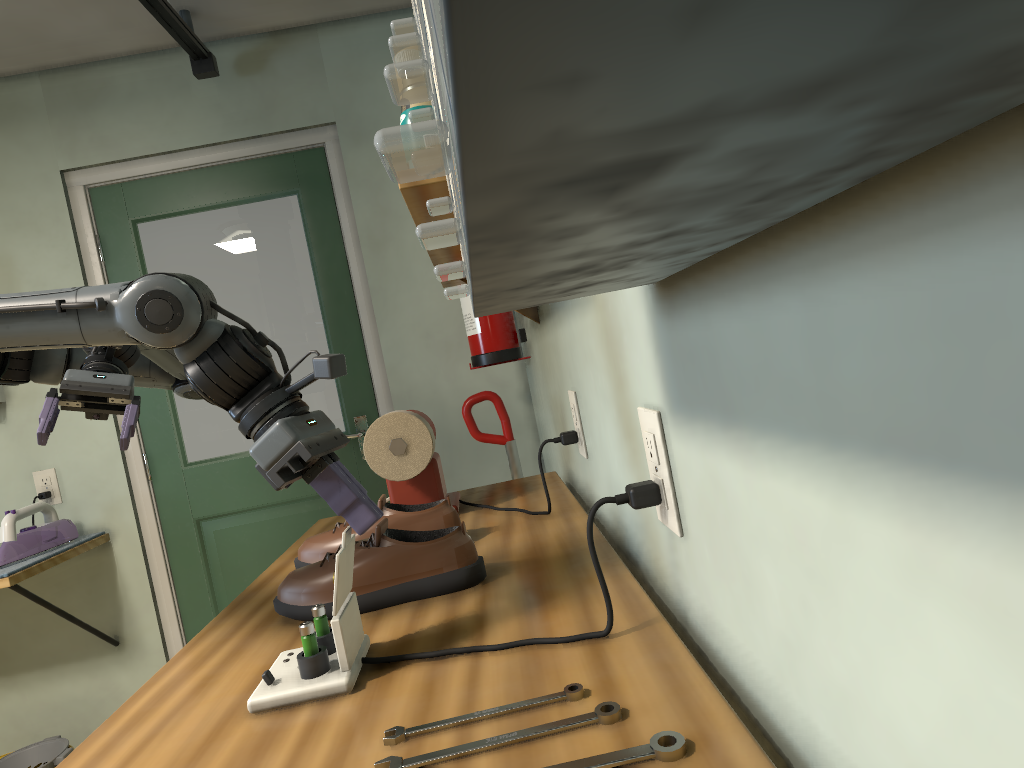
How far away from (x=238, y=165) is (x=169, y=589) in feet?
4.706

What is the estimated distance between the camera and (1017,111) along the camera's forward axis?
17.4 cm

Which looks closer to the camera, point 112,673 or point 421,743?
point 421,743

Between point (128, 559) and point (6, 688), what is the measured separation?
576 millimetres

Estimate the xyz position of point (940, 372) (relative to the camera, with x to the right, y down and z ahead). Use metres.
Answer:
(0.146, -0.004, 0.222)

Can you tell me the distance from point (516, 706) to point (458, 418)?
168.0 centimetres

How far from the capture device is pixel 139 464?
2.162 metres

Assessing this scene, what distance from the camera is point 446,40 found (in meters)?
0.082

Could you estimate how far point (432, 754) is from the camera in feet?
1.579

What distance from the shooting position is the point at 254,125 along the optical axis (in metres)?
2.134

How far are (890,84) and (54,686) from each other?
108.99 inches

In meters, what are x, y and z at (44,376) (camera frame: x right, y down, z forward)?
(-0.897, -0.014, 1.249)

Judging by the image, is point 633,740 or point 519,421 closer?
point 633,740

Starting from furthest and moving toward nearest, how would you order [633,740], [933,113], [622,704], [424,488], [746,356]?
[424,488], [622,704], [633,740], [746,356], [933,113]

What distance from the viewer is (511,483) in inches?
60.12

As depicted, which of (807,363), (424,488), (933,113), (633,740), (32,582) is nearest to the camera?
(933,113)

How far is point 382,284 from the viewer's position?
2166mm

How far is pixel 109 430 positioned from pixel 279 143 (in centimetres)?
109.7

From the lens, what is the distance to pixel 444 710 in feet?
1.808

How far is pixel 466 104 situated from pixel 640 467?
65.4 cm

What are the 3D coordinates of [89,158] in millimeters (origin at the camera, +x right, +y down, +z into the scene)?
(-1369, -731, 2110)

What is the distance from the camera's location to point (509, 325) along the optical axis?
74.29 inches

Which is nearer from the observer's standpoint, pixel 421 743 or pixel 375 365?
pixel 421 743
